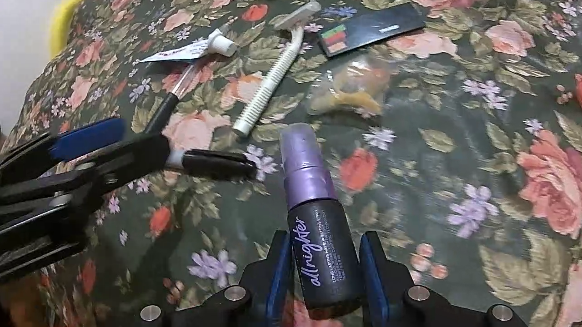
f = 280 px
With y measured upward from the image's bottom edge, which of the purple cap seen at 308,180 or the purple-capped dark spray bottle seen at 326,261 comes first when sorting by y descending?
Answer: the purple cap
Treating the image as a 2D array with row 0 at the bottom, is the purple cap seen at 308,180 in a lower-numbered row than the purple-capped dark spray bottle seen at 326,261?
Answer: no
